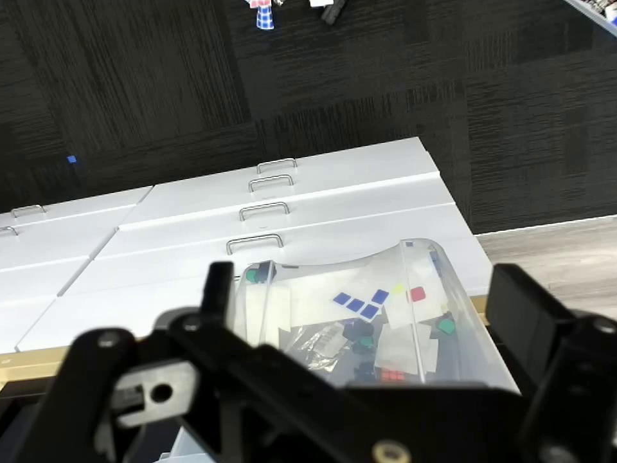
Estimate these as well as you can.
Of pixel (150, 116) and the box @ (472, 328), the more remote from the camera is pixel (150, 116).
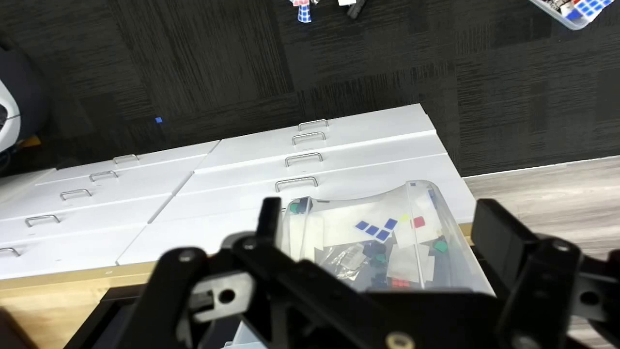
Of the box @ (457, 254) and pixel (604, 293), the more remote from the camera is the box @ (457, 254).
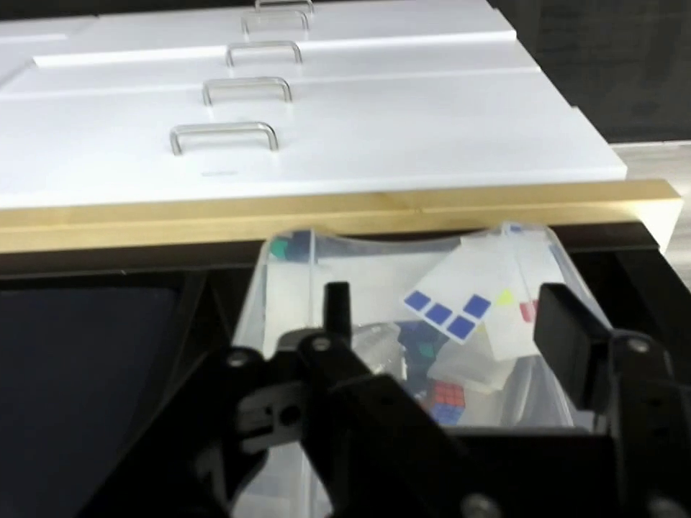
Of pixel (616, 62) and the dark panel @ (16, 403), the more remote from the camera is pixel (616, 62).
